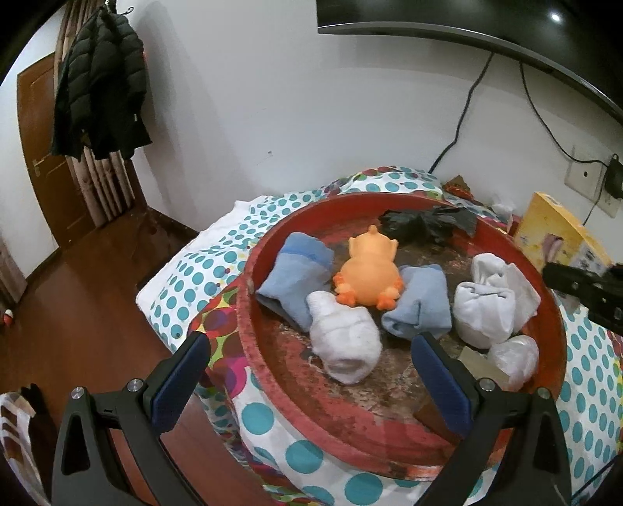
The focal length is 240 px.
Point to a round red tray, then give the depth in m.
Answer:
(311, 408), 0.144 m

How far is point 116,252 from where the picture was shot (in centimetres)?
143.7

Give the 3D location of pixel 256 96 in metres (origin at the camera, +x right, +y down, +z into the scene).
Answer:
(-0.151, -0.473, 0.545)

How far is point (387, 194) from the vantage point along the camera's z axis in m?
0.310

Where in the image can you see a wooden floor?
(78, 295)

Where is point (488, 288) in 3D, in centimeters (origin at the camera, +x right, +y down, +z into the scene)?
(15.2, 2.1, 16.3)

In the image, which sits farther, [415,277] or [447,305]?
[415,277]

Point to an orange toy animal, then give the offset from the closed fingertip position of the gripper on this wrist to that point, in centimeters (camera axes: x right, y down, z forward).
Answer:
(370, 272), offset (4.8, -2.8, 5.6)

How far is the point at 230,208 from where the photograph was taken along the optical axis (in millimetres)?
934

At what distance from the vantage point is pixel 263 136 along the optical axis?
0.622 meters

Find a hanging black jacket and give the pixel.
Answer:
[101,86]

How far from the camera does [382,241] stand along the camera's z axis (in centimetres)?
21.2

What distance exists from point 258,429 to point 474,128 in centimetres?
53.5

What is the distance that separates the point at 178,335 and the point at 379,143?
0.544 metres

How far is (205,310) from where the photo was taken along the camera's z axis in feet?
0.713

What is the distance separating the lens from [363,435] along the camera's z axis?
0.126 metres

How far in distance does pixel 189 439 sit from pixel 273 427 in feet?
2.704

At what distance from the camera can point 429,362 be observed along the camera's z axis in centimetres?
8.4

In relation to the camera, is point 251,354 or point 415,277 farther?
point 415,277

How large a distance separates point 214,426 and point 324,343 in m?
0.280

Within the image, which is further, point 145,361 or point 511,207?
point 145,361

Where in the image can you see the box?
(553, 233)

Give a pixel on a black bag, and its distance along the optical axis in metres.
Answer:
(425, 224), 0.258 metres
